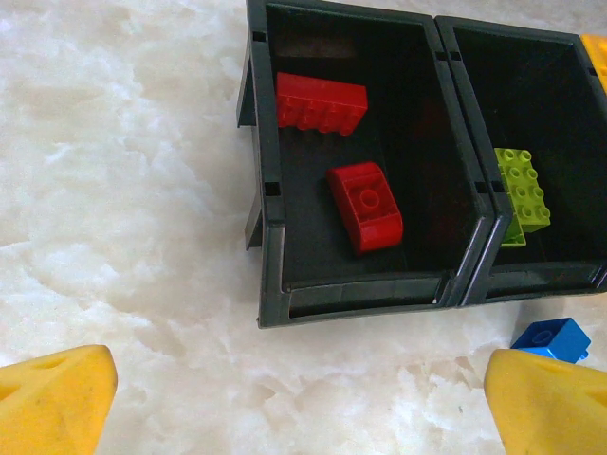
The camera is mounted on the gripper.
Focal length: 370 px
Q: Do your fingertips sit right of the black bin located at column 412, row 132? Return a boolean.
A: false
Q: Taking the lime green lego located at column 519, row 175 as the fixed target, in which direction, right or left, must the black bin located at column 412, row 132 travel within the frame?
A: right
Q: In the camera's frame, what displacement brings the black bin located at column 412, row 132 to where the blue brick located at column 557, row 338 is? Give left/right, up/down and forward/back.
A: right by 0.086 m, down by 0.134 m, back by 0.018 m
Q: Advancing 0.11 m: do the gripper fingertips pass the lime green lego located at column 519, row 175? Return a boolean.
A: false
Q: To get the lime green lego located at column 519, row 175 onto the blue brick located at column 557, row 338, is the required image direction down or up?
A: down
